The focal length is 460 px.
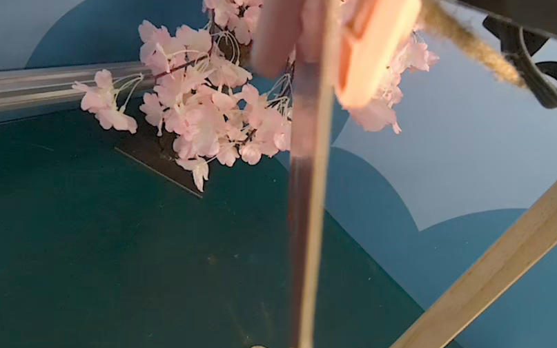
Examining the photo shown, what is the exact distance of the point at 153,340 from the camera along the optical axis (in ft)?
1.643

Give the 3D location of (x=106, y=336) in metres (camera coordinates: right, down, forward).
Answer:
(-0.165, 0.143, 0.477)

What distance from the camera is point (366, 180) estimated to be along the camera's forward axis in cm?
80.2

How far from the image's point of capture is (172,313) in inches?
20.90

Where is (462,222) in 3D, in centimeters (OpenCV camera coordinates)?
(29.9, 7.1, 76.2)

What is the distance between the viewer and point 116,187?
23.44 inches

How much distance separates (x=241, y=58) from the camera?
0.503 metres

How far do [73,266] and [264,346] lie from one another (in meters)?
0.229

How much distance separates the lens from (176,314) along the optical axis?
53.2cm

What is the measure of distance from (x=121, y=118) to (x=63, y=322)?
198 mm

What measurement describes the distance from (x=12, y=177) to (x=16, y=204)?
3.4 centimetres

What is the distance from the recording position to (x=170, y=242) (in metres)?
0.589

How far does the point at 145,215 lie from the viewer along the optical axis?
592 millimetres

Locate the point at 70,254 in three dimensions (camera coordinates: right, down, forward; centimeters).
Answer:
(-21.7, 7.6, 50.8)

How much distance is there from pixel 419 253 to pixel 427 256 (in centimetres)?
1.3

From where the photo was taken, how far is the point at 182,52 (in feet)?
1.373
